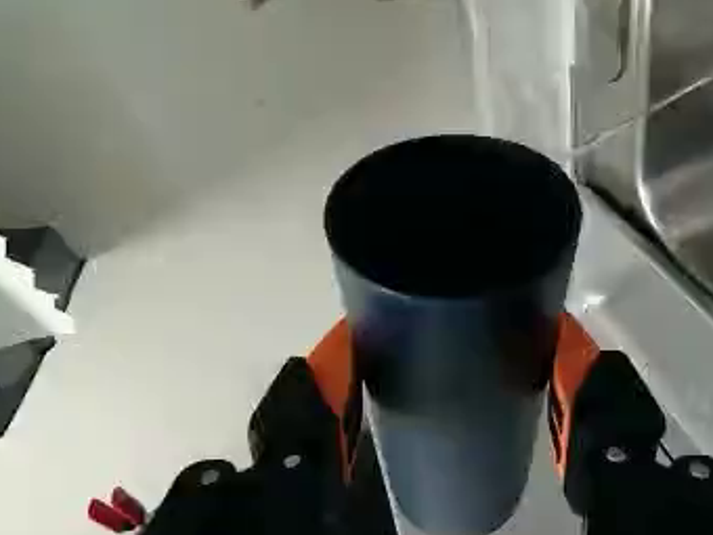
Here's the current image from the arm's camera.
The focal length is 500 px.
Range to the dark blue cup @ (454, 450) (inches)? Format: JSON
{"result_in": 5.9}

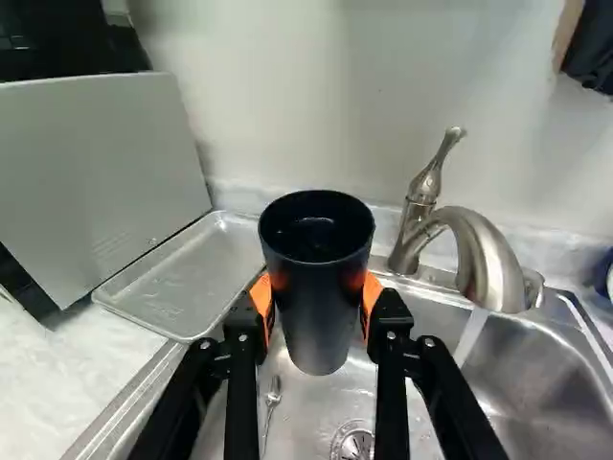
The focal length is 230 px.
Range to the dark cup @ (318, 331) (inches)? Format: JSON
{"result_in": 5.8}

